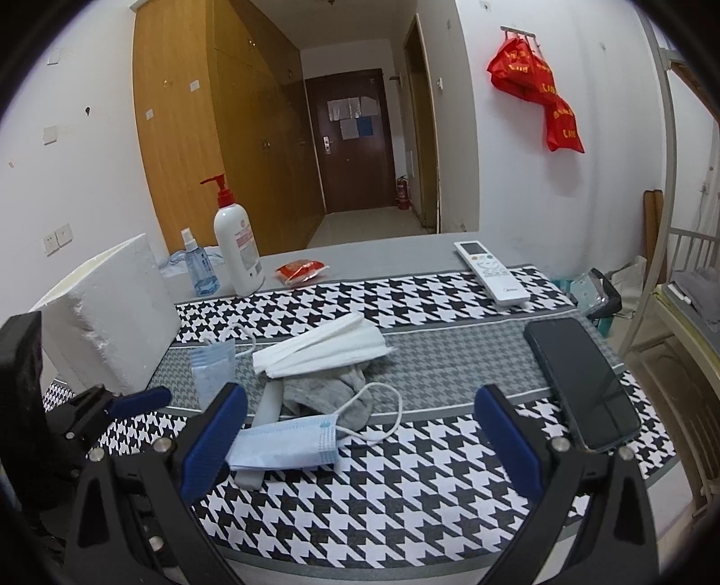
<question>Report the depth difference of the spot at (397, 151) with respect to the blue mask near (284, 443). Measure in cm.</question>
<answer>312.3</answer>
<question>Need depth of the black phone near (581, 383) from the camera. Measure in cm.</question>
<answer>17.9</answer>
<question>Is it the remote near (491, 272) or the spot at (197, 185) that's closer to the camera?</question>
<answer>remote near (491, 272)</answer>
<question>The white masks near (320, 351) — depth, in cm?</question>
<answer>24.1</answer>
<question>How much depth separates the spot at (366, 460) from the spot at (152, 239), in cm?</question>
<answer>111.8</answer>
